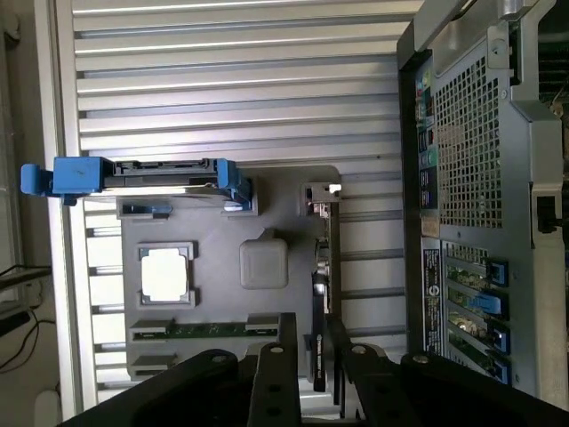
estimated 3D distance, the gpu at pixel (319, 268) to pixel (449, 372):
19 centimetres
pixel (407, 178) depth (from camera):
34 centimetres
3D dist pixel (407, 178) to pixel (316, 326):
17 centimetres
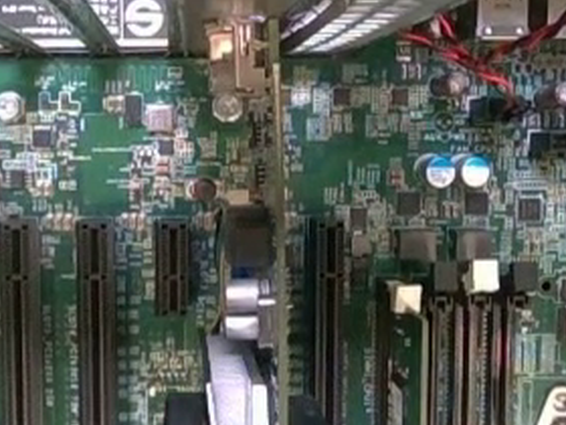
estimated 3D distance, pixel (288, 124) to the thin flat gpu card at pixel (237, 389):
9 centimetres
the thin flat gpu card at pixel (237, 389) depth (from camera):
14 centimetres
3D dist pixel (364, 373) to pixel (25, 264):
10 centimetres
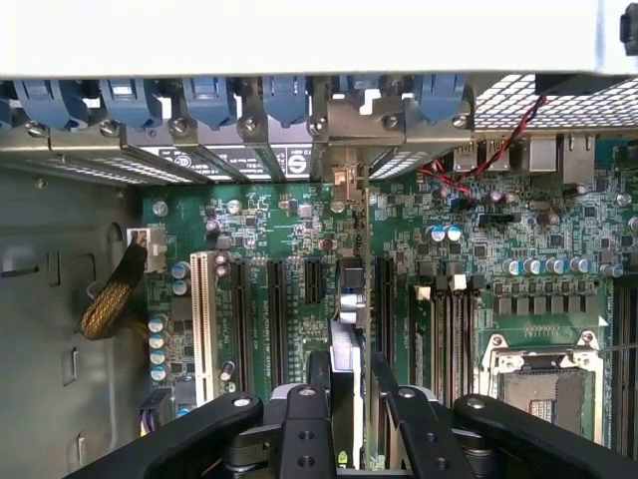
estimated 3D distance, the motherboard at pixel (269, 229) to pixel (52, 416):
13 centimetres
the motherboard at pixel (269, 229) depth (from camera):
22 centimetres
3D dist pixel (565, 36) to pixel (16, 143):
14 centimetres
